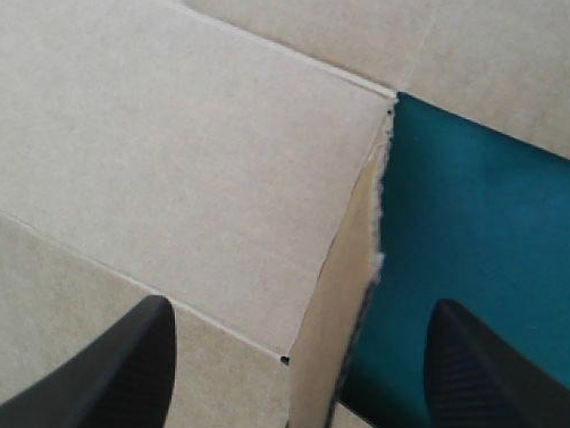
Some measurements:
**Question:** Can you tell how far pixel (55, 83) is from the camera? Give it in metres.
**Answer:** 0.207 m.

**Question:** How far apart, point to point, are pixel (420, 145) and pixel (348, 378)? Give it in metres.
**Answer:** 0.096 m.

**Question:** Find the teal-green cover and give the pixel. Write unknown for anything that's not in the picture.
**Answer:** (500, 206)

